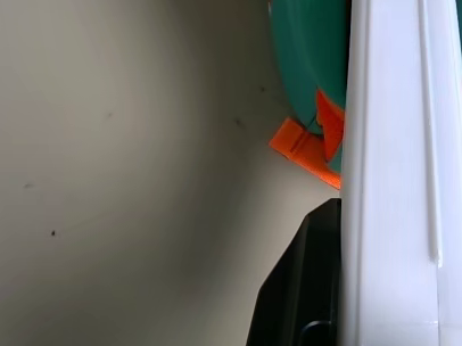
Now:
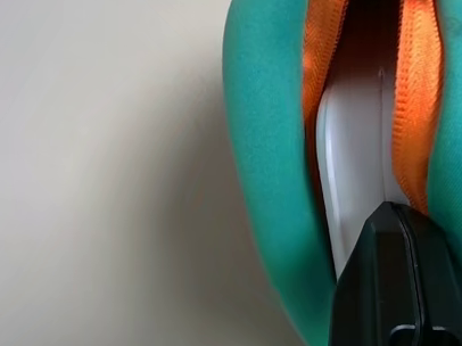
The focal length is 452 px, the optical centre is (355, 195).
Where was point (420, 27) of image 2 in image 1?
out of view
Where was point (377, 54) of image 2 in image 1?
out of view
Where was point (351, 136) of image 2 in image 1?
out of view
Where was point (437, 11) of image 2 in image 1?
out of view
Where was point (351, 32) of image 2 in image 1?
out of view
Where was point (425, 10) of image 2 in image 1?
out of view
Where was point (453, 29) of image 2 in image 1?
out of view
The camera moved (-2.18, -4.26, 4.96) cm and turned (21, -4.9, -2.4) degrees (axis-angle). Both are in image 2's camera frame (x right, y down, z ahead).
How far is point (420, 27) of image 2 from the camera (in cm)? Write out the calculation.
Same point in image 1: out of view, so can't triangulate
Depth ≈ 10.3 cm
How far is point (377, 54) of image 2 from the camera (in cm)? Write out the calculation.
Same point in image 1: out of view, so can't triangulate
Depth ≈ 12.3 cm
